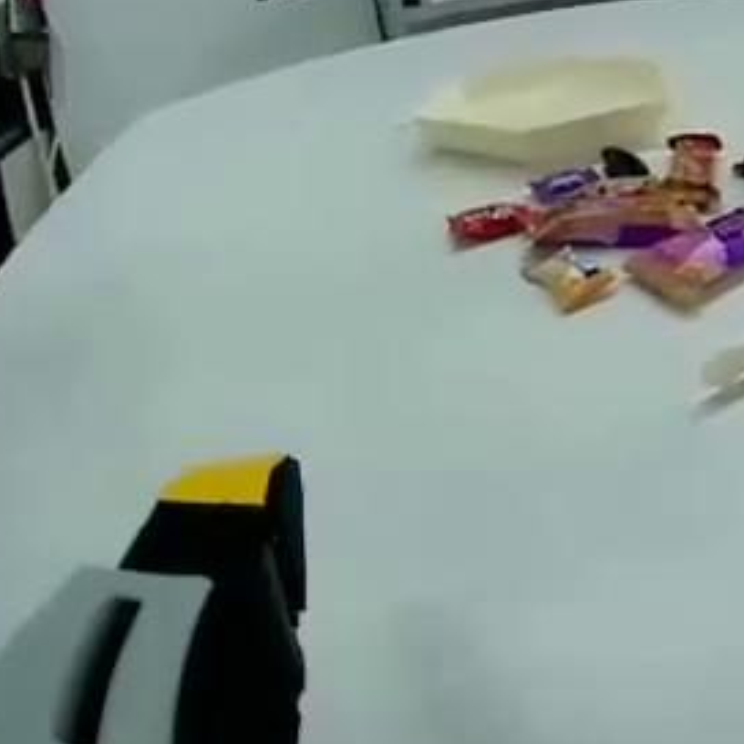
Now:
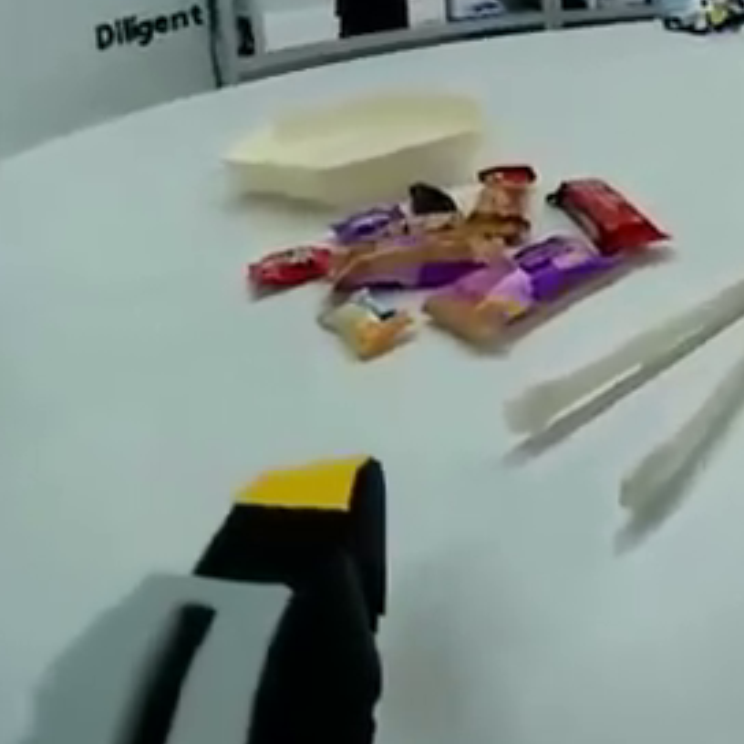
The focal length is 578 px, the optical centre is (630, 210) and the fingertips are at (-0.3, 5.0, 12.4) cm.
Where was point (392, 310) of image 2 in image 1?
[596, 268]
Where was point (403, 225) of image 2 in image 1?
[599, 187]
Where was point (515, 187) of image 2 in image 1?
[704, 155]
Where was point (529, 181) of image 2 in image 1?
[716, 150]
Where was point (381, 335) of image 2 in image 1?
[584, 290]
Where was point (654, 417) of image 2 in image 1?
out of view
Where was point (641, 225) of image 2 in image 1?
out of view
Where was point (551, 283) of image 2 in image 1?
[742, 251]
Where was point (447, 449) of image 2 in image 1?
[639, 399]
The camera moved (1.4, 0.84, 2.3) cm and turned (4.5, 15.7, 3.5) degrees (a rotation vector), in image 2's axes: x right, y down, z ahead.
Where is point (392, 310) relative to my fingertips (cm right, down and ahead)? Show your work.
Same point in image 1: (596, 268)
Lens distortion: too large to triangulate
Depth by eye ≈ 22.4 cm
Right of the camera ≈ -9.9 cm
Down from the camera ≈ 4.2 cm
Offset = (right, down, depth) − fingertips = (-9.9, 4.2, 22.4) − (-0.3, 5.0, 12.4) = (-9.6, -0.8, 10.0) cm
Is that point where the fingertips would close? no
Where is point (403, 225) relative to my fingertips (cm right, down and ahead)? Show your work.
Same point in image 1: (599, 187)
Lens distortion: too large to triangulate
Depth by eye ≈ 29.8 cm
Right of the camera ≈ -12.4 cm
Down from the camera ≈ 0.8 cm
Offset = (right, down, depth) − fingertips = (-12.4, 0.8, 29.8) − (-0.3, 5.0, 12.4) = (-12.1, -4.2, 17.4) cm
Is that point where the fingertips would close? no
